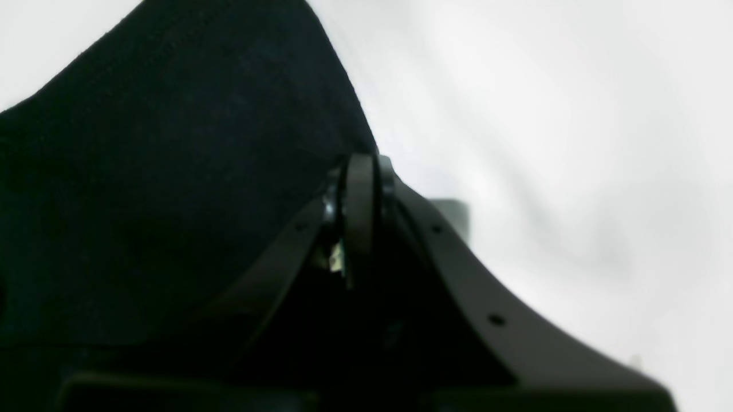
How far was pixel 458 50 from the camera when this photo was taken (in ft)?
0.386

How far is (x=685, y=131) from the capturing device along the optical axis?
0.114 meters

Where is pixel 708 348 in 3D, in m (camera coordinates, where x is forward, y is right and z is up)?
(0.117, 0.130, -0.054)

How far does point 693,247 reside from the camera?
116 mm

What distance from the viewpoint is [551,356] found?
4.8 cm

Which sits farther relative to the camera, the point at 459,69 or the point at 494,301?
the point at 459,69

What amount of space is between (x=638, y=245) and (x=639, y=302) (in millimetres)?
22

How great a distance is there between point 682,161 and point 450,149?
0.280 ft

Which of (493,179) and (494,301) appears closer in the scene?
(494,301)

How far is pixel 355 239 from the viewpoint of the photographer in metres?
0.093

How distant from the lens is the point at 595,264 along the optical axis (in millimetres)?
120

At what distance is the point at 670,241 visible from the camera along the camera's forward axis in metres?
0.117

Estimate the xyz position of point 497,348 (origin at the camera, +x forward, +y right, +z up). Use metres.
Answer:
(0.050, 0.021, -0.023)

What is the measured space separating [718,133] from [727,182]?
0.061 feet

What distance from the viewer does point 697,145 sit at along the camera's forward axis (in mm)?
114

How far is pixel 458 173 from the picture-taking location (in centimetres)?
12.0

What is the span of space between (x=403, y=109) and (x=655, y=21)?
0.318ft

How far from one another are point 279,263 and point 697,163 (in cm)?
15.1

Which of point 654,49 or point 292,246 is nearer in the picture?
point 292,246

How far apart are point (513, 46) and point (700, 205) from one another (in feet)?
0.300

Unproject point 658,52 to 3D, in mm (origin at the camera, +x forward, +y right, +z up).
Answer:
(113, 107, 56)
